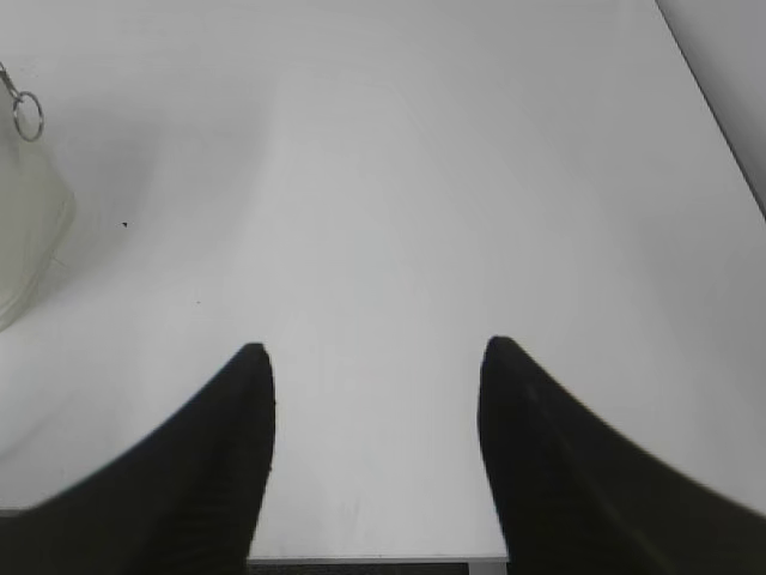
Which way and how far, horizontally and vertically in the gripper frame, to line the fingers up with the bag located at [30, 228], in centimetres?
Left: 20.8 cm / down: 5.5 cm.

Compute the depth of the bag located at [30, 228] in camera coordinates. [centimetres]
36.1 cm.

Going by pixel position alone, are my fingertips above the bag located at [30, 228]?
No.

